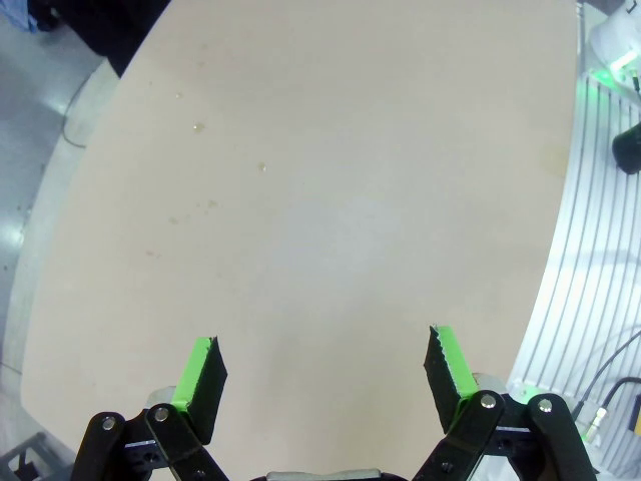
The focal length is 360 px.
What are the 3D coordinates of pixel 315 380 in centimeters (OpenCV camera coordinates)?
(-0.5, 14.5, 37.3)

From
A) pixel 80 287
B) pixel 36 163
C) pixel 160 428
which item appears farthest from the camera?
pixel 36 163

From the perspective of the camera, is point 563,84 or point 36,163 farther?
point 36,163

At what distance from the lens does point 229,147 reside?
40.5 cm

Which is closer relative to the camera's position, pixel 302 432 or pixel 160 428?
pixel 160 428

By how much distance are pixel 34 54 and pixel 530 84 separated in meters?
2.536

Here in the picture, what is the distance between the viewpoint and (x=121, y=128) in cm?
42.0

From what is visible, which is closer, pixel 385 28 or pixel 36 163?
pixel 385 28

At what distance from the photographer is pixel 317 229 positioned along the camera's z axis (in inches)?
15.33

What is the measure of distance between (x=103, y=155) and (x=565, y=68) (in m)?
0.653

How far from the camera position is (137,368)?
0.387 m

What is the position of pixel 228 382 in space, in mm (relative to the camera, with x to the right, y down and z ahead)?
(-102, 153, 379)

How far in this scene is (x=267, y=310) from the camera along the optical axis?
0.384m

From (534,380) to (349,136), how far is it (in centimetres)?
46.2

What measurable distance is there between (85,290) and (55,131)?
5.167 ft

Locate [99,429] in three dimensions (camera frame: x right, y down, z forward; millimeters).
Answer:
(-64, 53, 82)

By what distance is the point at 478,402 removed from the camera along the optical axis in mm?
88

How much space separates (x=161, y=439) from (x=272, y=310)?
304mm

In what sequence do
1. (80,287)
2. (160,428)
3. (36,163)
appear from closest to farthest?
(160,428), (80,287), (36,163)

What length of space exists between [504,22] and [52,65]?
2212 millimetres

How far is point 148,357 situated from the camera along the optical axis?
0.387 meters

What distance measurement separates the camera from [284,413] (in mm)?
372

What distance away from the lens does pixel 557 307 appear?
1.586ft
